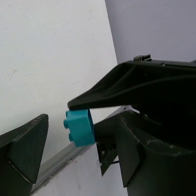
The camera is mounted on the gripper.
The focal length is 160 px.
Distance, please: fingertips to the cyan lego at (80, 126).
Approximately 1.2cm.
